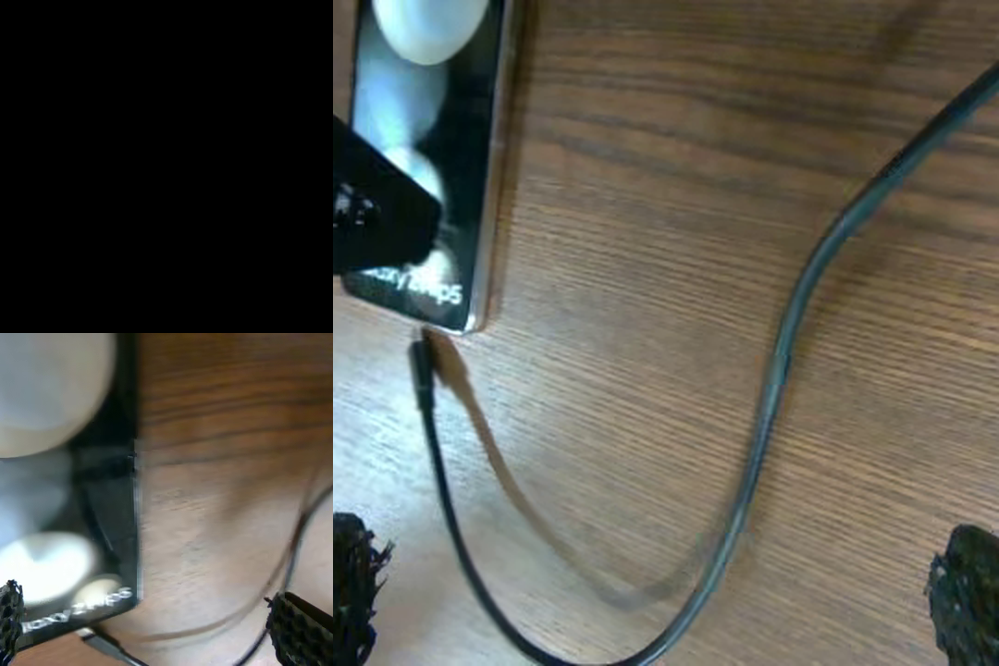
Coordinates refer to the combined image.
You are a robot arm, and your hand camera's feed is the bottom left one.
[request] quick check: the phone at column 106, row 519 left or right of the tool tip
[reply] left
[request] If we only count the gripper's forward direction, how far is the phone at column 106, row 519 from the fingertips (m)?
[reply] 0.030m
